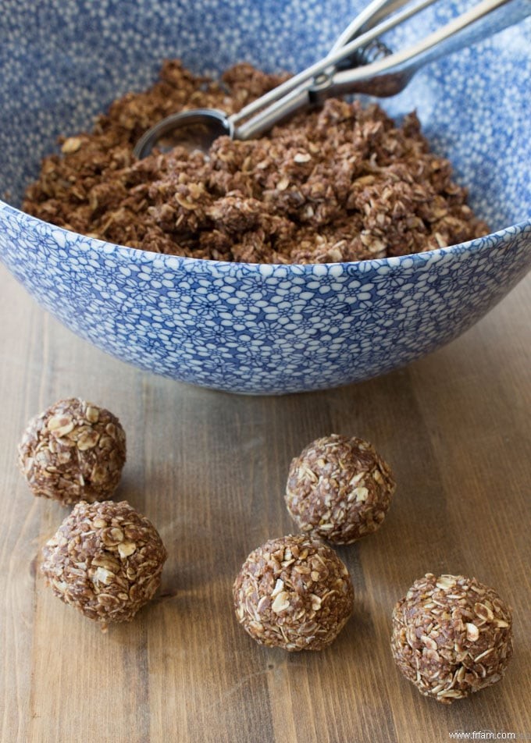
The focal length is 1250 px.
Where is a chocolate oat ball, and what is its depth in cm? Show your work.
Pixel: (452, 637)
Edges: (430, 573), (469, 693)
Size in pixels = √((469 − 430)² + (693 − 573)²) = 126 px
Real size ≈ 3.9 cm
Depth = focal length × real size / size in pixels = 1250 × 3.9 / 126 = 38.7 cm
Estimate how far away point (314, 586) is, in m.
0.394
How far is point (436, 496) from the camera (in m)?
0.449
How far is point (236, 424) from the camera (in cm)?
47.5
